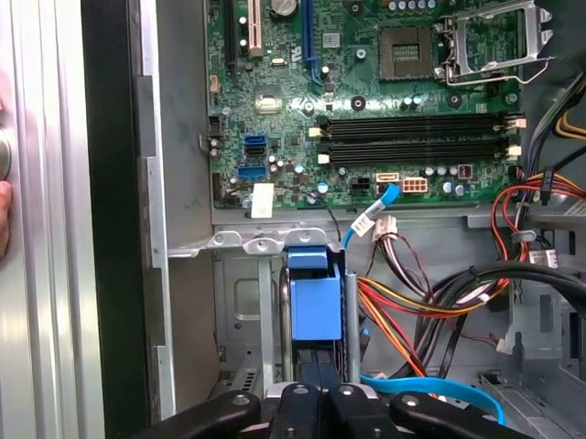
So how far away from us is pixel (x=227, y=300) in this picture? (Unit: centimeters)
31.2 cm
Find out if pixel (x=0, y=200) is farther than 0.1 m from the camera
Yes
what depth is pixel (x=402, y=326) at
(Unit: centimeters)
30.3 cm
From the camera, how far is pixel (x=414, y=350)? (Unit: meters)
0.241 m
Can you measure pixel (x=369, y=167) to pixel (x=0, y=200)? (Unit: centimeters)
31.3 cm
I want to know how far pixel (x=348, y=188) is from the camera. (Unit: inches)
11.4 in
